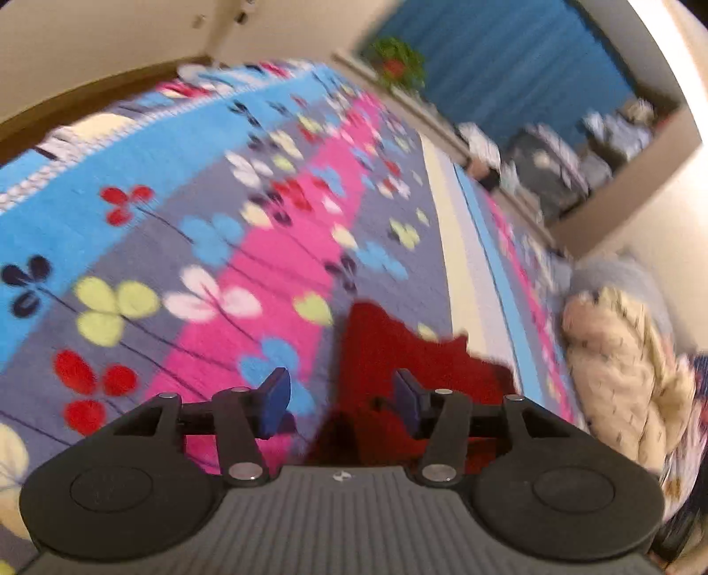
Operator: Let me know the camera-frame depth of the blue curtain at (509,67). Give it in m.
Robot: about 1.818 m
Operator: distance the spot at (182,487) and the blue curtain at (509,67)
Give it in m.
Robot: about 2.817 m
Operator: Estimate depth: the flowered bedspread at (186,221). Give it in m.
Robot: about 0.298 m
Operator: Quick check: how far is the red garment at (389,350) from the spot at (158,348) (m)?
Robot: about 0.225 m
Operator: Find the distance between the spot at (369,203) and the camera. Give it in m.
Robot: about 0.578 m
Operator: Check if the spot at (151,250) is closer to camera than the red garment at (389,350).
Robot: yes
